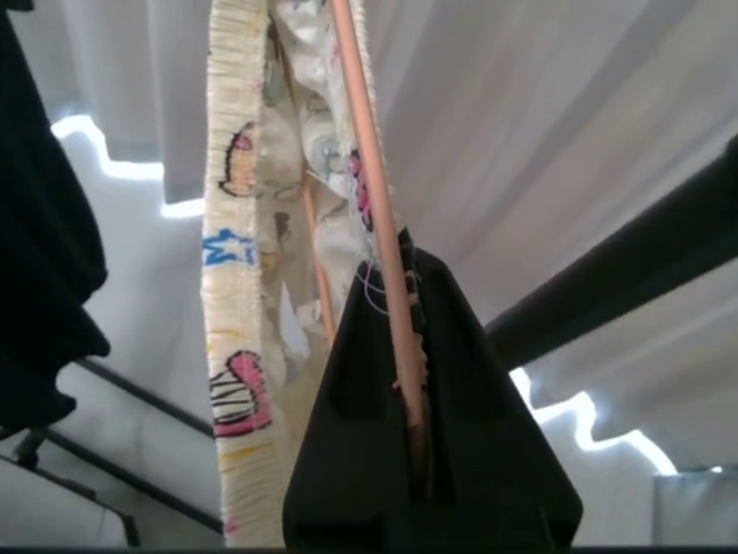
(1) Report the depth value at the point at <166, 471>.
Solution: Its depth is about 0.993 m.
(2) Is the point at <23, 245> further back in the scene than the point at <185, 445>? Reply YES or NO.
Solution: NO.
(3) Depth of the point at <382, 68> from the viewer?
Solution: I'd say 0.749 m.
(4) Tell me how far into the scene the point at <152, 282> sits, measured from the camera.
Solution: Depth: 1.146 m.
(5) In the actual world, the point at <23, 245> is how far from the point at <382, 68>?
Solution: Estimated: 0.536 m.
